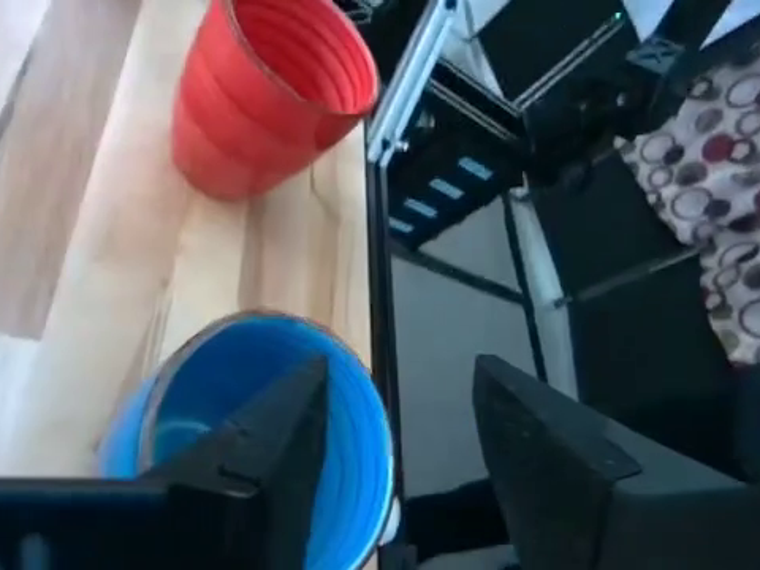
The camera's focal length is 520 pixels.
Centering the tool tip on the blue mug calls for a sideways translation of two inches left.
